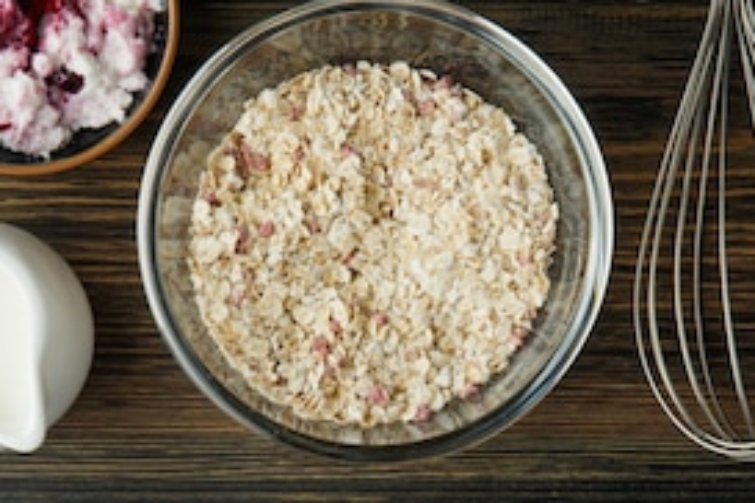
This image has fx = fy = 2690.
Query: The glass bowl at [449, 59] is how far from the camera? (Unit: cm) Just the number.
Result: 86.6
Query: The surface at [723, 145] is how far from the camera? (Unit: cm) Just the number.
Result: 87.2
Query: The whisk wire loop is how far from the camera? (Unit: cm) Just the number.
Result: 88.3
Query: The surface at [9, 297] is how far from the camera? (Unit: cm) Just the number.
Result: 83.4
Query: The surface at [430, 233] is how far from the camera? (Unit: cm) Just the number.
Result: 85.3
